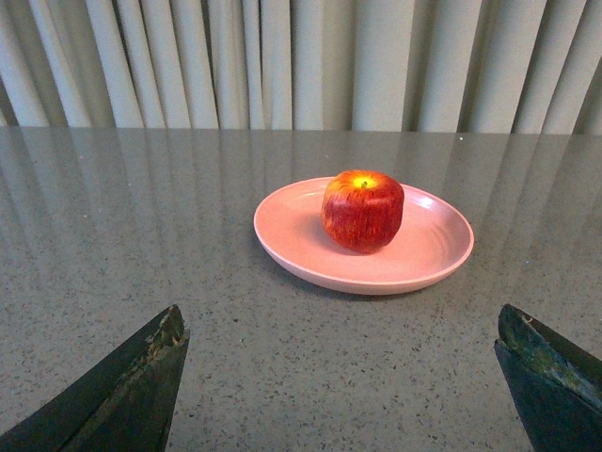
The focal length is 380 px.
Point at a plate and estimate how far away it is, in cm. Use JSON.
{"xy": [434, 242], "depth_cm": 35.0}
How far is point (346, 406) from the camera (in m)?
0.209
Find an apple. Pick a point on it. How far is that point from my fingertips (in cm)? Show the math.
Where the fingertips would meet: at (333, 310), depth ~ 10.2 cm
Apple: at (362, 204), depth ~ 29.8 cm
Forward = object depth - fingertip depth = 29.8 - 10.2 = 19.6 cm
Right of the fingertips ~ 4.0 cm
Down from the fingertips ~ -4.2 cm
Straight-line distance = sqrt(forward**2 + right**2 + down**2) = sqrt(19.6**2 + 4.0**2 + (-4.2)**2) = 20.4 cm
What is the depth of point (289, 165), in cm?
55.3
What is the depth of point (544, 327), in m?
0.087
